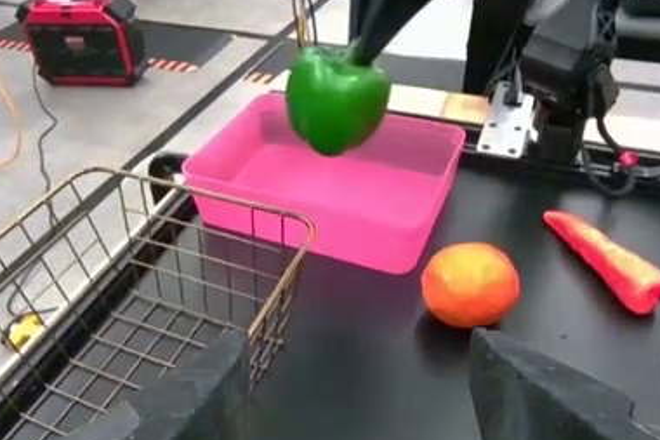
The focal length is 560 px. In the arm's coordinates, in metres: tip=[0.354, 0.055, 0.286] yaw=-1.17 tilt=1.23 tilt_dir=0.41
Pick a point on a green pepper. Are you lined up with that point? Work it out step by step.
Green pepper: at (337, 91)
Where the gripper would land if lowered straight down: below the image
Error right in the image ≈ 0.008 m
Error up in the image ≈ 0.313 m
Image right, in the arm's axes = (cos(yaw), sin(yaw)) = (cos(-1.17), sin(-1.17)) = (0.390, -0.921)
Image up, in the arm's axes = (-sin(yaw), cos(yaw)) = (0.921, 0.390)
Move = error right × image right + error up × image up = 0.008 × (0.390, -0.921) + 0.313 × (0.921, 0.390) = (0.291, 0.115) m
Target = tip + move = (0.354, 0.055) + (0.291, 0.115) = (0.645, 0.170) m
Length of the move = √(0.291² + 0.115²) = 0.313 m
Lined up (within 0.02 m)? 0.313 ≥ 0.02, so no
